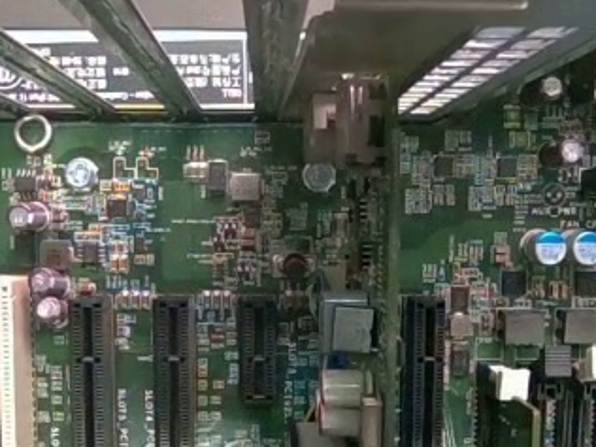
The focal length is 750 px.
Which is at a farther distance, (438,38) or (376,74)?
(376,74)

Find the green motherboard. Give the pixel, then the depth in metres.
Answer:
(155,193), 0.183 metres

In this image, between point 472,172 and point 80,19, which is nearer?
point 80,19

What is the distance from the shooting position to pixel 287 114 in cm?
17.2

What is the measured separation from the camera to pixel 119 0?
0.085 meters

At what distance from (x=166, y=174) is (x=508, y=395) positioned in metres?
0.097

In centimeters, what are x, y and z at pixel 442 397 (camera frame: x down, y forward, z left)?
(4.3, 18.1, -3.5)

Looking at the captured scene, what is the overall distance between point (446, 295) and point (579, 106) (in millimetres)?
57

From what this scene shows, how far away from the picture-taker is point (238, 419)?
18.4cm

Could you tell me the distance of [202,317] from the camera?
18.4cm

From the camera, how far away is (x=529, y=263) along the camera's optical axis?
0.187 metres

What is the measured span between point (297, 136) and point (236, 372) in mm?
60

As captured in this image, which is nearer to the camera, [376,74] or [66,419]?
[376,74]

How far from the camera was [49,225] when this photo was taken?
18.2 centimetres

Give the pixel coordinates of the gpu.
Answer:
[332, 383]

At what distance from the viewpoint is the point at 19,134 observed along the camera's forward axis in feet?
0.596

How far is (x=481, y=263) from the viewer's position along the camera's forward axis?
18.7 centimetres

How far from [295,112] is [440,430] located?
0.279 ft

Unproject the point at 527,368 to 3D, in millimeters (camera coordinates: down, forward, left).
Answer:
(35, 178, -55)
